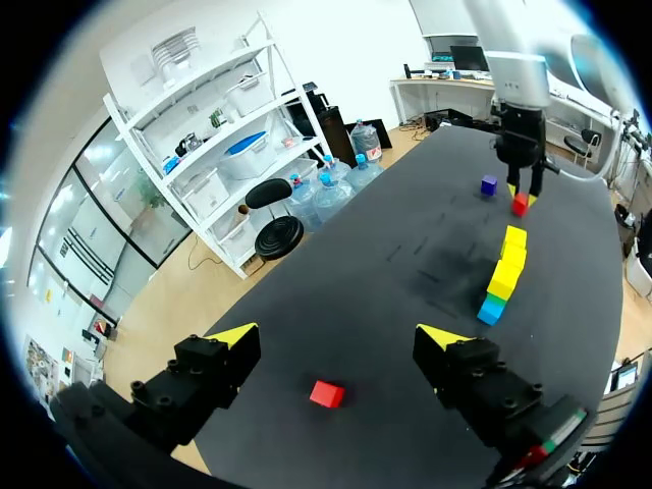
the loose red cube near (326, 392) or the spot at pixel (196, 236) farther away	spot at pixel (196, 236)
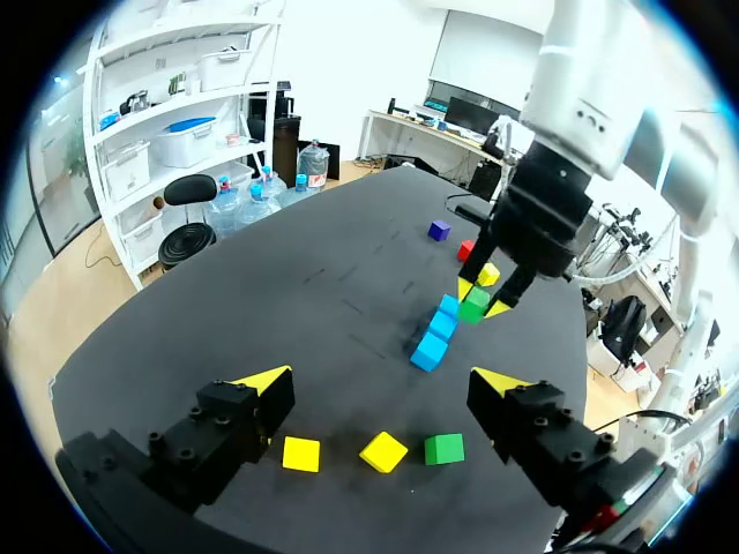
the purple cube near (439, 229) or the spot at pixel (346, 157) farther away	spot at pixel (346, 157)
